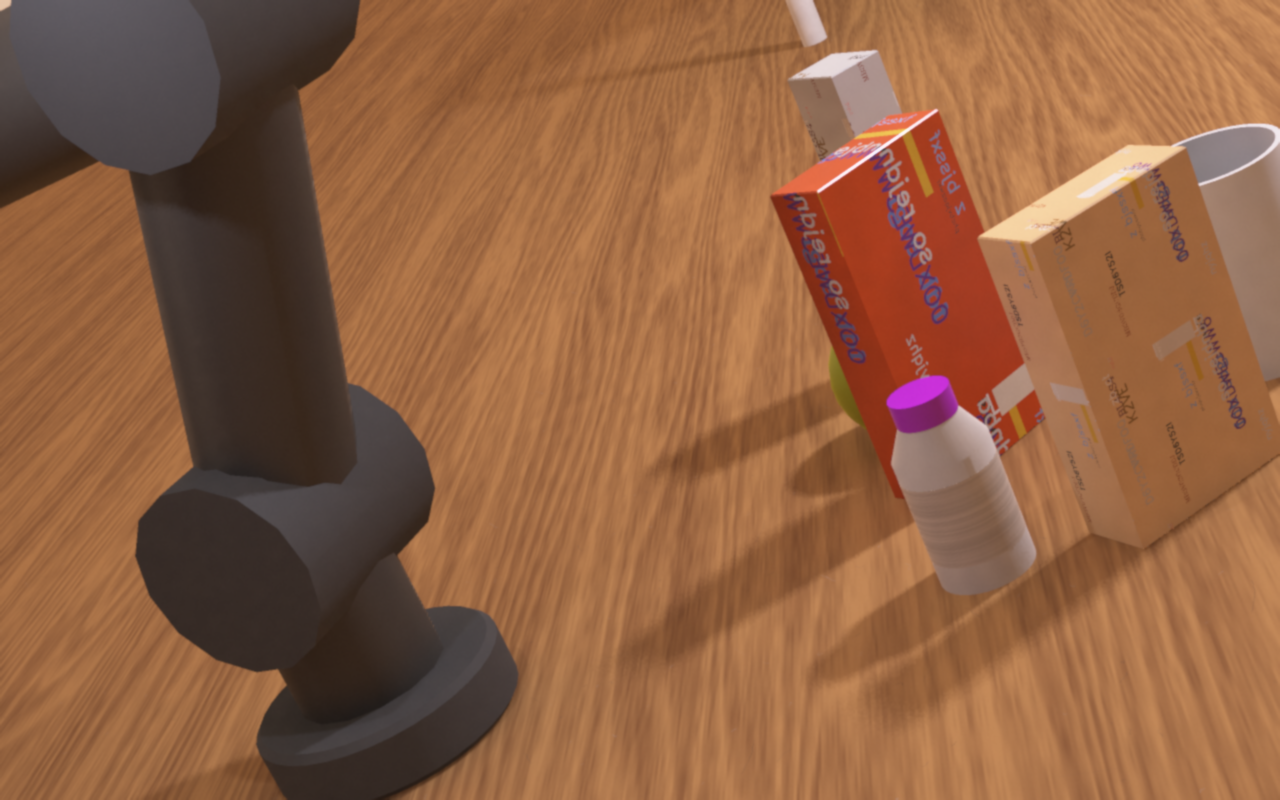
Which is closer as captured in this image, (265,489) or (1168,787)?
(1168,787)

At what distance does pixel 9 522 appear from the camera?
1737 mm

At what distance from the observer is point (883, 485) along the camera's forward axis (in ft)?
3.449

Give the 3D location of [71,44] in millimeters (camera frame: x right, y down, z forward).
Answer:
(-238, -149, 813)

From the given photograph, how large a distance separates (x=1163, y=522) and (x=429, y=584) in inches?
19.13

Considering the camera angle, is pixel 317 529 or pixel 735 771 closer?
pixel 735 771

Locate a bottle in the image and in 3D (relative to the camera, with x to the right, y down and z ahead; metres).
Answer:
[957, 490], at (0.144, 0.041, 0.882)

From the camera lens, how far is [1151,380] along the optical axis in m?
0.864

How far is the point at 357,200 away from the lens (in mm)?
2455

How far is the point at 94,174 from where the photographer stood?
153.81 inches

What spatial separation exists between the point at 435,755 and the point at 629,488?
0.286m

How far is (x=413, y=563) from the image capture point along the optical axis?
4.053 feet

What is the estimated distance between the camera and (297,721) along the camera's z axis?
1.000m

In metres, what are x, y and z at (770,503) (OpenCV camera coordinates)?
(0.073, 0.058, 1.091)

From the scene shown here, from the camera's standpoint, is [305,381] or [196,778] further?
[196,778]

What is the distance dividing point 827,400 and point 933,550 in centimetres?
29.9

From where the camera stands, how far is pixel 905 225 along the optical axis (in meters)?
0.978

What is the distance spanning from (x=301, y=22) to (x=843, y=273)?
0.294 m
